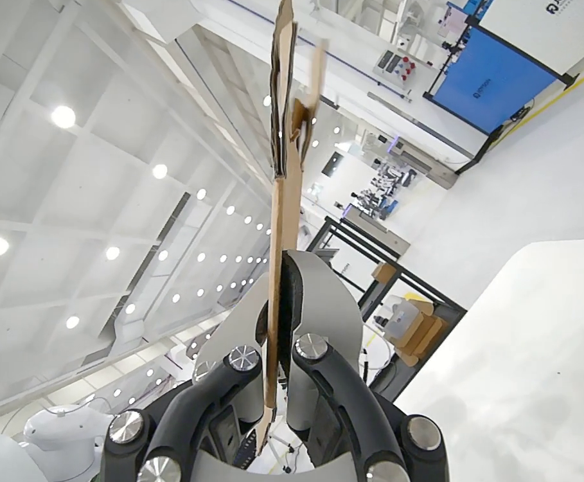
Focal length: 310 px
estimated depth of the white girder ceiling at (x=21, y=195) - 10.2 ft
the white worktop at (x=568, y=389) depth - 1.0 ft
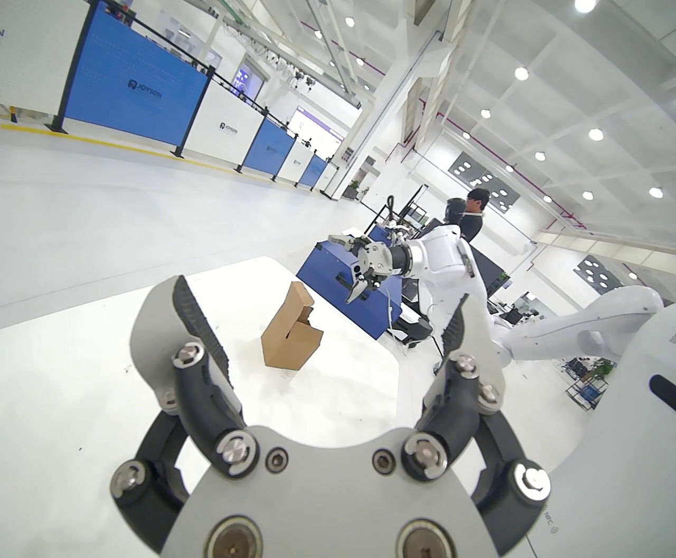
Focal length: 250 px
estimated depth of the carton at (x=290, y=333) - 1.5 ft
the spot at (x=435, y=202) depth - 21.7 ft
